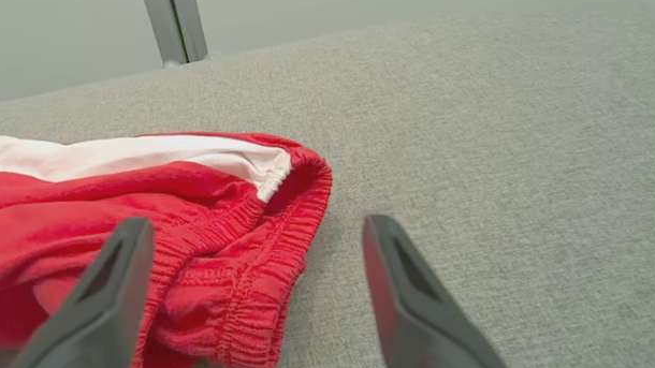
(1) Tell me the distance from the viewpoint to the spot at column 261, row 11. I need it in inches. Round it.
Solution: 31
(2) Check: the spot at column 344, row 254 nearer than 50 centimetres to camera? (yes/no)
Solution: yes
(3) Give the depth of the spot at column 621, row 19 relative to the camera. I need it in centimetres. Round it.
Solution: 44
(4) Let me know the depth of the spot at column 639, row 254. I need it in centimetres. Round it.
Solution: 24
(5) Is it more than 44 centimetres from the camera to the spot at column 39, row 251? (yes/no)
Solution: no
